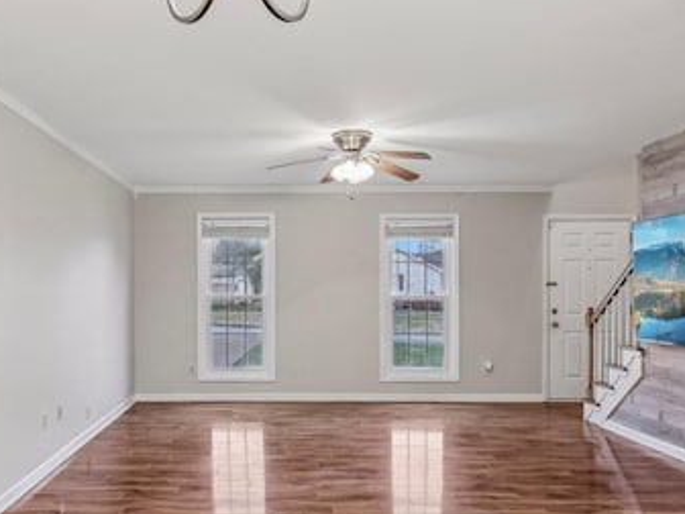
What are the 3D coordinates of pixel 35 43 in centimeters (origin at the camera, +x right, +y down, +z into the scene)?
(-146, -101, 273)

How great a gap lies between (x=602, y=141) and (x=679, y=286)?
1273mm

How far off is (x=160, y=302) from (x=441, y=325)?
326cm

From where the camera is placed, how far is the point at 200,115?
3947 mm

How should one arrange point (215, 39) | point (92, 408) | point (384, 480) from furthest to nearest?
point (92, 408) > point (384, 480) > point (215, 39)

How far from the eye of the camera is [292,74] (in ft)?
10.8

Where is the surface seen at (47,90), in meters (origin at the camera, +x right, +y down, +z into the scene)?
(-1.73, -0.97, 3.35)

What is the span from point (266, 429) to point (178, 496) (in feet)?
6.08

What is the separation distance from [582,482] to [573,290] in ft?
10.9

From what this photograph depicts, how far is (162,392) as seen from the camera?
6.55 m

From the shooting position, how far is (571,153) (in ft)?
18.1

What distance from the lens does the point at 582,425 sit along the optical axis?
6.03 meters

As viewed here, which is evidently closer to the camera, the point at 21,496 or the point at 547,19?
the point at 547,19

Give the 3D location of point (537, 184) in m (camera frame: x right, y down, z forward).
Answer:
(2.10, -0.78, 7.01)

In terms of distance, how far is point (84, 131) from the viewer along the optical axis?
13.8 ft

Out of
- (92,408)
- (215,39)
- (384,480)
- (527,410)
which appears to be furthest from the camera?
(527,410)

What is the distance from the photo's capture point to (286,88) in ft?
11.5

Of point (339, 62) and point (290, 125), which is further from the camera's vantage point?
point (290, 125)

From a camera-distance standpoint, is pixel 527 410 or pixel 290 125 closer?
pixel 290 125

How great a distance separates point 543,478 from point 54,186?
4039mm

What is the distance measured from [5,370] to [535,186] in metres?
5.80

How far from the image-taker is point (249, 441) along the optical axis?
4977 mm

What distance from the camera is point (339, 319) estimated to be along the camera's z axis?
22.6ft
